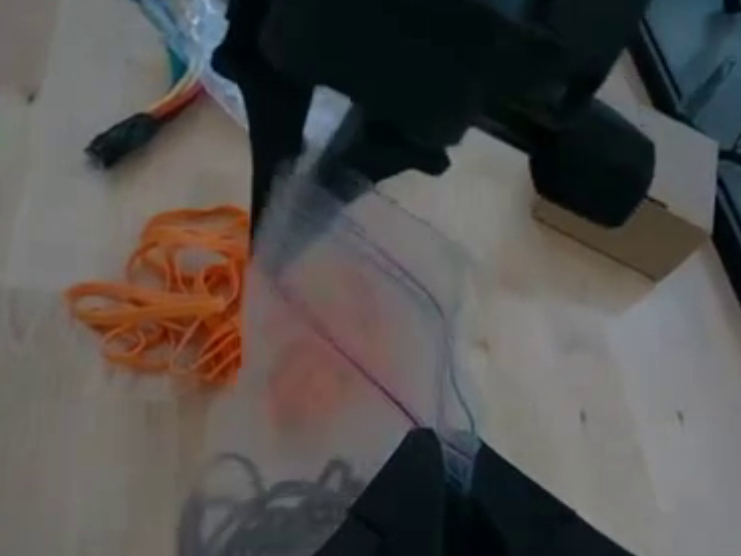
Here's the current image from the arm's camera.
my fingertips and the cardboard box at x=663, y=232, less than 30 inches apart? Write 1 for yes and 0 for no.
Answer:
1
